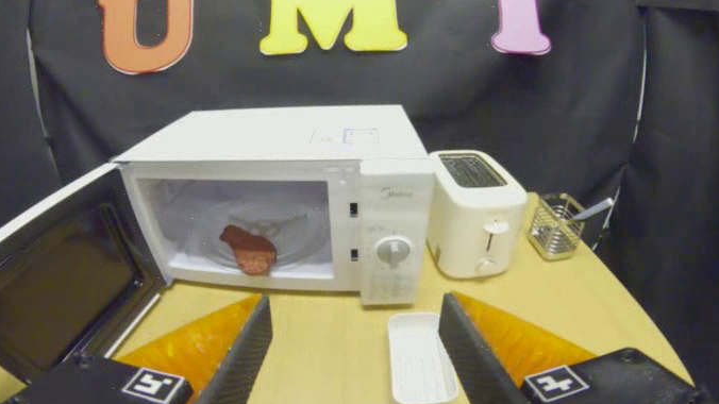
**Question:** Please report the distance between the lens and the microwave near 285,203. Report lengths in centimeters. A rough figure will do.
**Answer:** 66 cm

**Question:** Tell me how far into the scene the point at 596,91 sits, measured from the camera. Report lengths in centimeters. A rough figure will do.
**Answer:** 76 cm

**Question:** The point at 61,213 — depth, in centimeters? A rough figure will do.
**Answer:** 27 cm

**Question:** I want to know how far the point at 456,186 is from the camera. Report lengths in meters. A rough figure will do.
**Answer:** 0.50 m

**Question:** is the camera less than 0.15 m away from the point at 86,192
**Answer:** Nope

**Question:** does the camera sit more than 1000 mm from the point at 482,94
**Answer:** Nope

